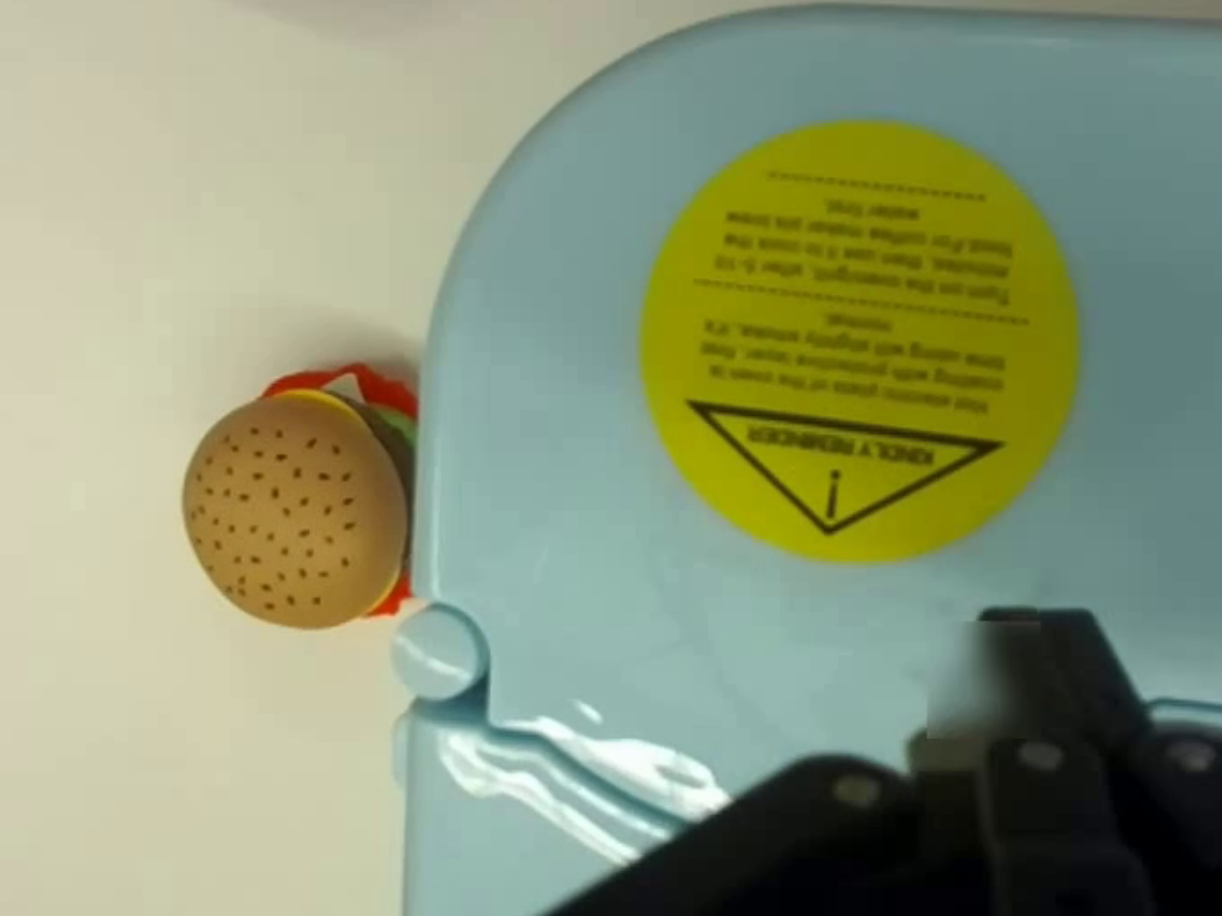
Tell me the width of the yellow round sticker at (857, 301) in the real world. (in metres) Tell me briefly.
Roughly 0.065 m.
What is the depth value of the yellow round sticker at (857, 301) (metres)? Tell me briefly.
Estimated at 0.197 m.
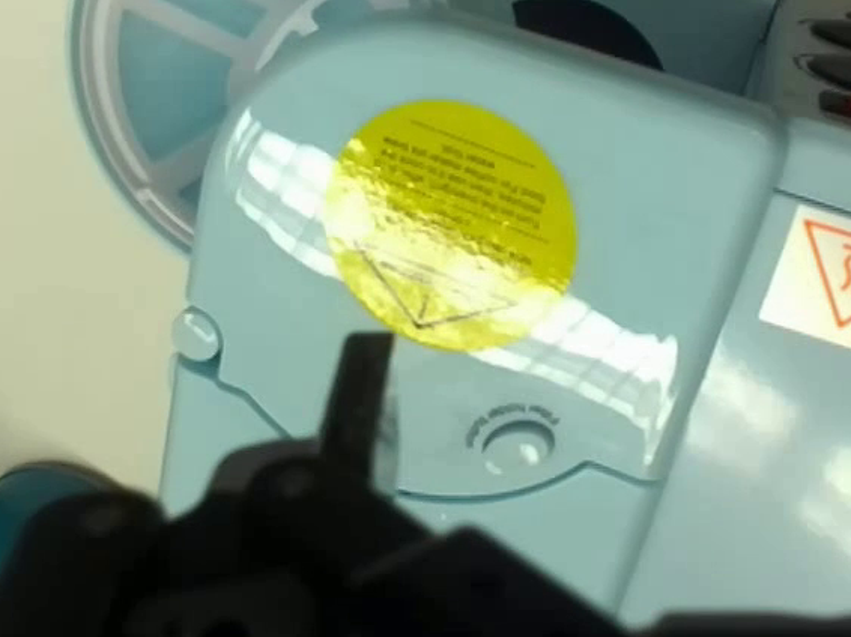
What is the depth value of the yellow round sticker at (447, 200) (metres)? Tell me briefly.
Estimated at 0.269 m.
